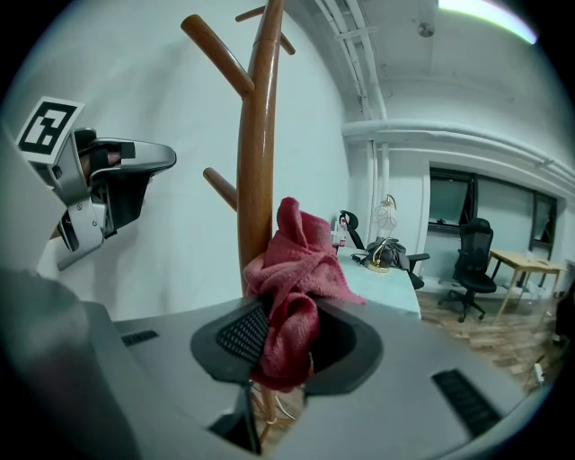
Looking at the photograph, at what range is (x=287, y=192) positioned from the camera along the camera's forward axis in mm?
637

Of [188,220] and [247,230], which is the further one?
[188,220]

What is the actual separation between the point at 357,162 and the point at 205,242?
1.99 m

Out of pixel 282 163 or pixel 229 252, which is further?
pixel 282 163

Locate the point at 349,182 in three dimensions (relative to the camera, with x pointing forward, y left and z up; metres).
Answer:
(1.730, -0.864, 0.674)

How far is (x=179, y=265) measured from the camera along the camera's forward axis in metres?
0.29

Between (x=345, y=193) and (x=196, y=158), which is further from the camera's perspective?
(x=345, y=193)

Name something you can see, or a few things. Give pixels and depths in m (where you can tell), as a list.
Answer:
- pole (257, 152): 0.101 m
- cloth (301, 269)

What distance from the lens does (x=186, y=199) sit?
0.28 meters

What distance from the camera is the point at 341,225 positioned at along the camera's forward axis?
1.06 metres

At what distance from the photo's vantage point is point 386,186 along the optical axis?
137.5 cm

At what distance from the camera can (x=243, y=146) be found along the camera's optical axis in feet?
0.33

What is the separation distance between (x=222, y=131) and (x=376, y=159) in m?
1.79

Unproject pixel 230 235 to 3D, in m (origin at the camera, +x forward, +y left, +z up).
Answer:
(0.409, 0.181, -0.015)

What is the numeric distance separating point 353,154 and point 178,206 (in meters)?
2.04

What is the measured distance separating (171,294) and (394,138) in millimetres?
2155

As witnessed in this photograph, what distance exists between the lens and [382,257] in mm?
689

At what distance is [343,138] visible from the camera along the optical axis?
1390 mm
